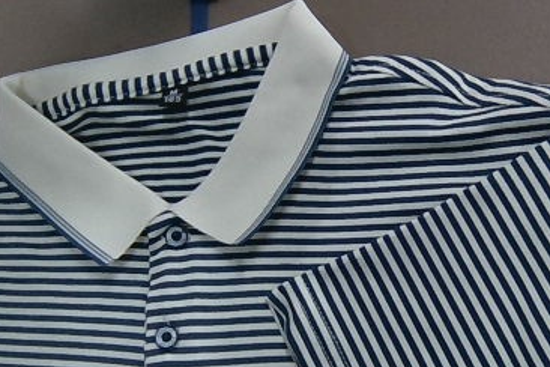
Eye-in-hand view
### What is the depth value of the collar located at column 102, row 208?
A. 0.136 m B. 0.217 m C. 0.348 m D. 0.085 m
C

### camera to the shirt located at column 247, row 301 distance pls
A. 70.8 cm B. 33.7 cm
B

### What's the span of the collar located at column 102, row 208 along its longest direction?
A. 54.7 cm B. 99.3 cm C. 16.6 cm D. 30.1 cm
C

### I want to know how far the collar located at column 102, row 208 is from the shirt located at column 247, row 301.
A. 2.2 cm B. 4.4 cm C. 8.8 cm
C

